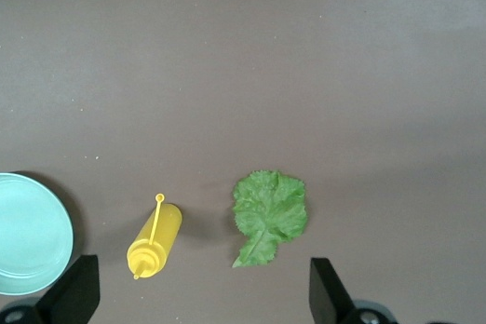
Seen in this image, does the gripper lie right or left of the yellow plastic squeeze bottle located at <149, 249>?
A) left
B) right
B)
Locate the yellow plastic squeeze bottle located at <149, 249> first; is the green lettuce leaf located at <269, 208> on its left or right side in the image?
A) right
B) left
A)
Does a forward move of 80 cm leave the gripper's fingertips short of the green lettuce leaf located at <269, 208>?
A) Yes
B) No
B)
